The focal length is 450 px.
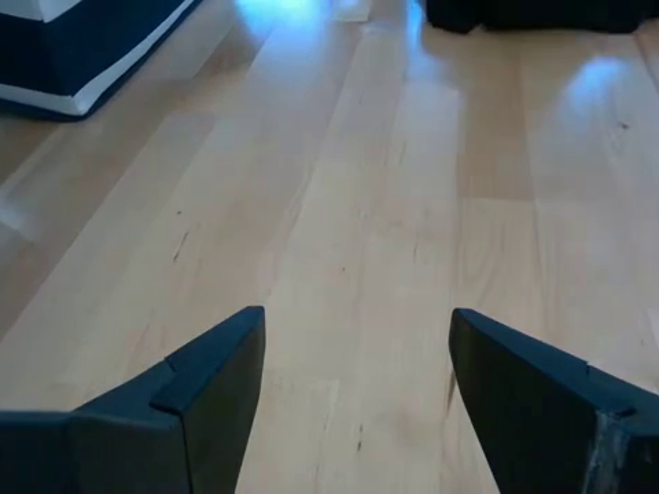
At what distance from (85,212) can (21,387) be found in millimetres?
125

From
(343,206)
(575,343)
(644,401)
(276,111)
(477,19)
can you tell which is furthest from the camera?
(477,19)

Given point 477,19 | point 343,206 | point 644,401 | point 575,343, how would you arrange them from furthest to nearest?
1. point 477,19
2. point 343,206
3. point 575,343
4. point 644,401

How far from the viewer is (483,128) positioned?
333 millimetres

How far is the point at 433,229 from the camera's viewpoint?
10.69 inches

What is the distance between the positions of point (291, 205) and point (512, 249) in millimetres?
136

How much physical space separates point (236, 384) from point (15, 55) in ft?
1.20

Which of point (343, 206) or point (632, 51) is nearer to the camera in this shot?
point (343, 206)

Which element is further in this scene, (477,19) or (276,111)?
(477,19)

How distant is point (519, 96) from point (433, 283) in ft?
0.66

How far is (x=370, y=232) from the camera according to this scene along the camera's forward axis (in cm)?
27.3

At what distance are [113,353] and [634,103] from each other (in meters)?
0.40

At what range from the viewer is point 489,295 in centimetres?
24.1

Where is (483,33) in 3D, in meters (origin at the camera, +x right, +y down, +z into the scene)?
(0.145, -0.201, 0.428)

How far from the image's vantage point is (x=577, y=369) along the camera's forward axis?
73 millimetres

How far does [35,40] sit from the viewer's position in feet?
1.01

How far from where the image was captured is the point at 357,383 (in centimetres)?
21.2

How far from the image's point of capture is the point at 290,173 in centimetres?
31.1

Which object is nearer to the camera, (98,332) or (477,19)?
(98,332)

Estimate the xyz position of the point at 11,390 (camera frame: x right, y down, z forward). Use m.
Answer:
(-0.162, 0.073, 0.215)

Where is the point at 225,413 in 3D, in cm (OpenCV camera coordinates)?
(-1.9, 3.0, 7.8)

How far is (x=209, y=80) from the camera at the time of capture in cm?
39.7

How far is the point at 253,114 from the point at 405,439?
10.66 inches
